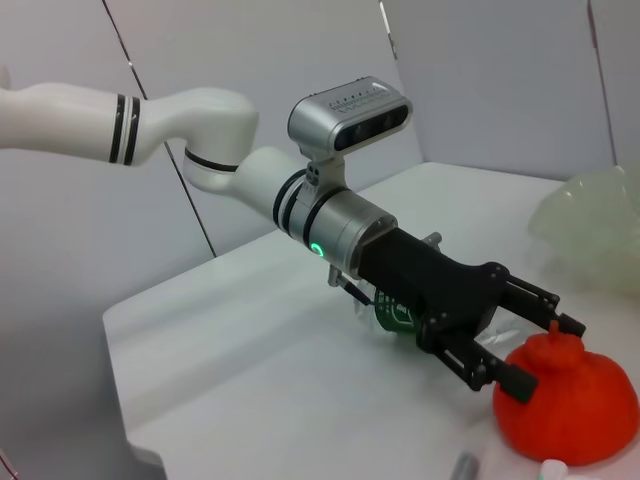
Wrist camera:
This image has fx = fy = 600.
1. From this vantage point, how far off is pixel (19, 432)?
a: 91.0 centimetres
b: 42.5 centimetres
c: 194.8 centimetres
d: 416.9 centimetres
a: 91.0 centimetres
2. Which would the camera see as farther away: pixel (180, 307) or pixel (182, 405)?
a: pixel (182, 405)
b: pixel (180, 307)
b: pixel (180, 307)
3. Would you say pixel (322, 452) is behind pixel (492, 205), depth-wise, from the camera's view?
a: Yes
b: No
b: No
4. Guess how far pixel (570, 185) is from the lens.
a: 92.5 centimetres
b: 62.0 centimetres
b: 62.0 centimetres
5. Depth to pixel (85, 341), please.
a: 47.4 centimetres
b: 12.5 centimetres
c: 24.4 centimetres
d: 92.3 centimetres
d: 92.3 centimetres
6. What's the spatial distance between pixel (570, 185) and pixel (322, 452)?
a: 36.7 centimetres
b: 68.7 centimetres
a: 36.7 centimetres
